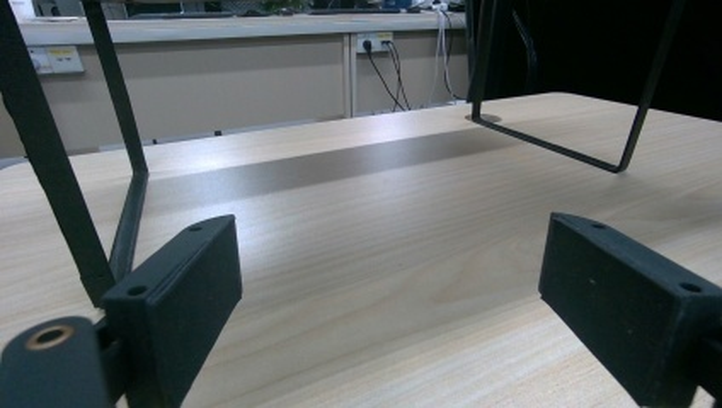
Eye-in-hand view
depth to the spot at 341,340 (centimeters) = 19.3
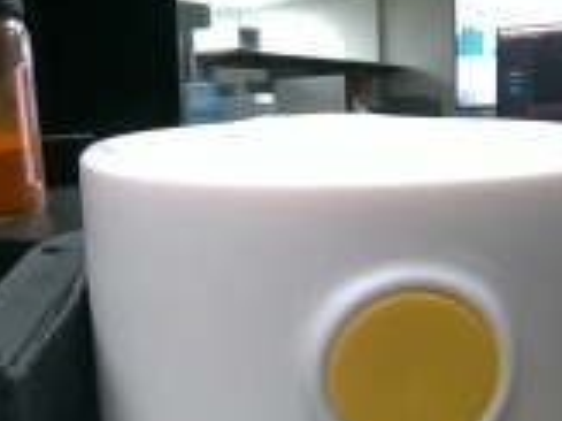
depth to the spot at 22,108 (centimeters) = 29.2
